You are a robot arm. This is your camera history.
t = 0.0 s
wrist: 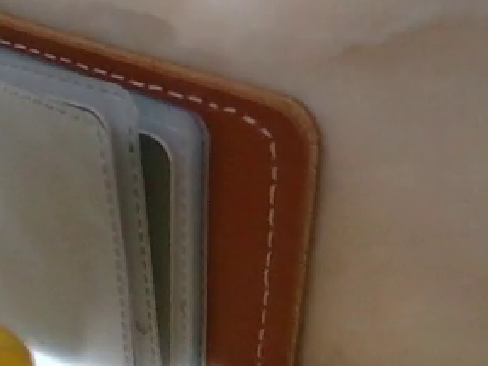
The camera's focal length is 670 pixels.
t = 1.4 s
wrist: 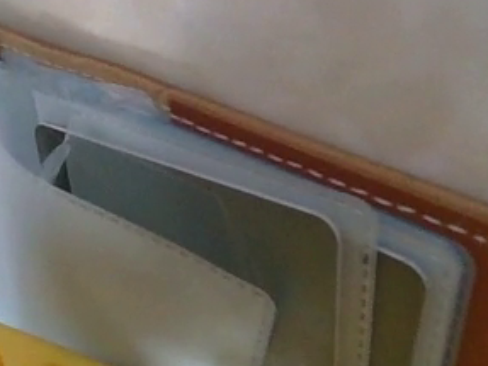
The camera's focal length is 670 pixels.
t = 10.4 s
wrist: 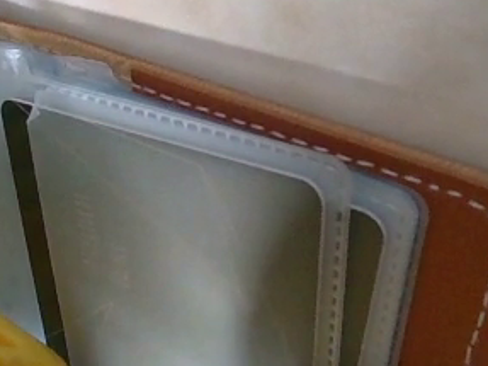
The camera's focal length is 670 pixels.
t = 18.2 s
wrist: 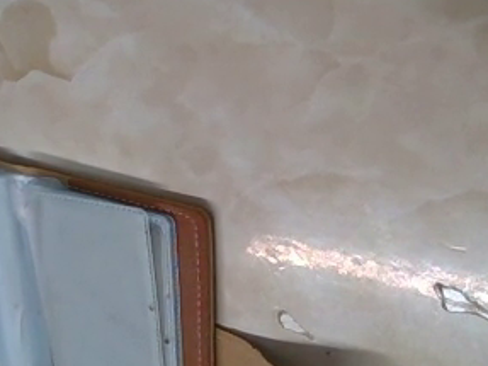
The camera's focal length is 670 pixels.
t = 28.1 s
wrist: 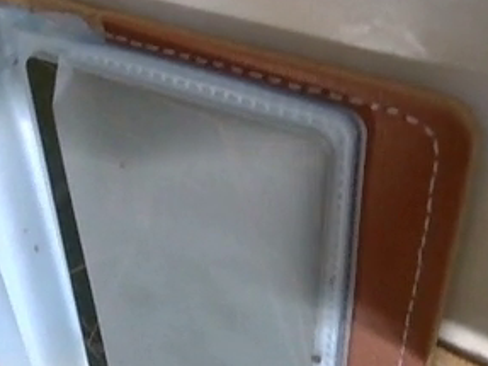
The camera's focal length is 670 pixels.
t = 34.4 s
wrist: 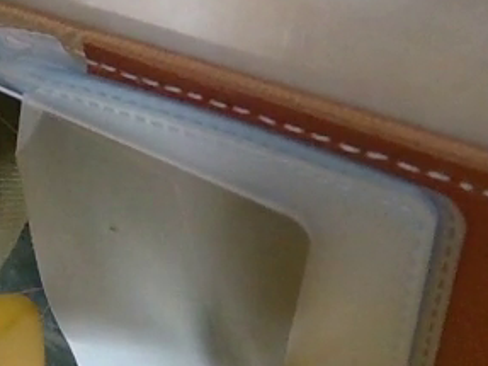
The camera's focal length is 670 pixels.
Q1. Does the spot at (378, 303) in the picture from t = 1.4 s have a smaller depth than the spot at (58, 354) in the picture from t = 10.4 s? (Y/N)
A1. Y

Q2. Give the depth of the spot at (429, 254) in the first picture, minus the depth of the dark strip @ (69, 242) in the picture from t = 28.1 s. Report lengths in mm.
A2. -57 mm

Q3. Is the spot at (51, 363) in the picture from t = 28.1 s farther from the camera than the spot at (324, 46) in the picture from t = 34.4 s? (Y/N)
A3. Y

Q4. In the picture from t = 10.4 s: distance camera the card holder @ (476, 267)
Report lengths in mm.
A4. 76 mm

